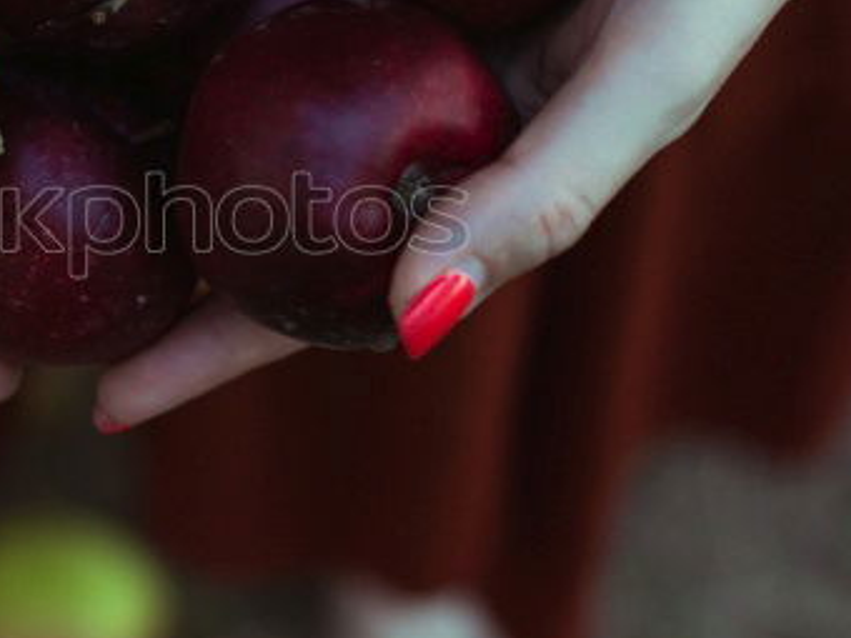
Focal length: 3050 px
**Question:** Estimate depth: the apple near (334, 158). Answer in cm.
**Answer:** 58.1 centimetres.

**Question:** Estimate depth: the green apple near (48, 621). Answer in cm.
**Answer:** 86.8 centimetres.

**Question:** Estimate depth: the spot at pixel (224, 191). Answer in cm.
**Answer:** 59.4 centimetres.

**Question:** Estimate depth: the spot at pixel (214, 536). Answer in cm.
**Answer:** 76.0 centimetres.

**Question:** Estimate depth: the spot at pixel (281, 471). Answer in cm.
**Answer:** 74.6 centimetres.

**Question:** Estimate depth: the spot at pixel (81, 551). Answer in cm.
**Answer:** 88.6 centimetres.

